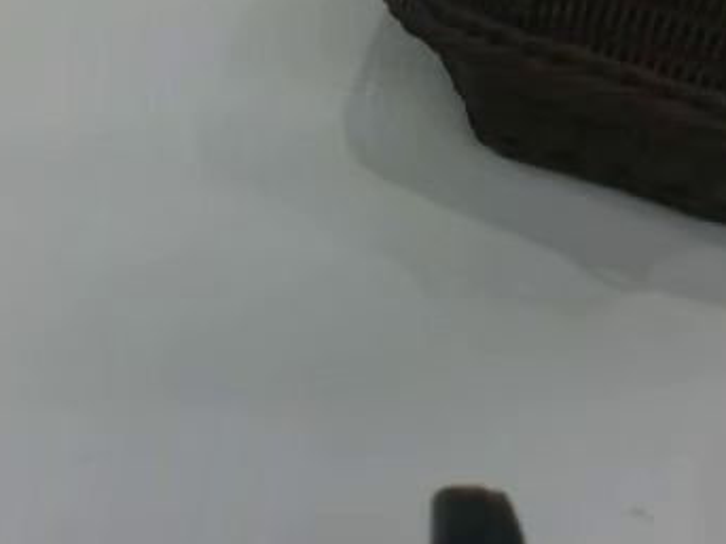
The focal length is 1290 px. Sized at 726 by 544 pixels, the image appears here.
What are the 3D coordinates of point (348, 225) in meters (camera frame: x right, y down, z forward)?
(-0.006, -0.019, 0.537)

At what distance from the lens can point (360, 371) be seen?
0.509 meters

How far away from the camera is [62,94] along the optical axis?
1.843 ft

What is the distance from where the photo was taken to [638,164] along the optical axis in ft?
1.685

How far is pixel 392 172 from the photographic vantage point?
54.9 cm

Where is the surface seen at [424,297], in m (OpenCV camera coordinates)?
(0.025, 0.010, 0.523)

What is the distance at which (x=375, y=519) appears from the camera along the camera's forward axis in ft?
1.584

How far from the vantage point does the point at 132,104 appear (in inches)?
22.06

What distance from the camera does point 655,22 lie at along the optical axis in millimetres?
576

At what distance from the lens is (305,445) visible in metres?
0.495

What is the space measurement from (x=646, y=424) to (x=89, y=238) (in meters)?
0.235

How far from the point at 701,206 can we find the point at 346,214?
5.67 inches

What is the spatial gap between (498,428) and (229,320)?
0.114 meters

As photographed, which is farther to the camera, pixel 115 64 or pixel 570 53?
pixel 115 64

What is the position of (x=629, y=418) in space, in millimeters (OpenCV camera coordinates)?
(103, 56, 503)

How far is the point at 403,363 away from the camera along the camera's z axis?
0.511 metres

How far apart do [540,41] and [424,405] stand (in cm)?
14.5

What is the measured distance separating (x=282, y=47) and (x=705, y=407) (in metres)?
0.237

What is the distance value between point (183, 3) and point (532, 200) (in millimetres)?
182
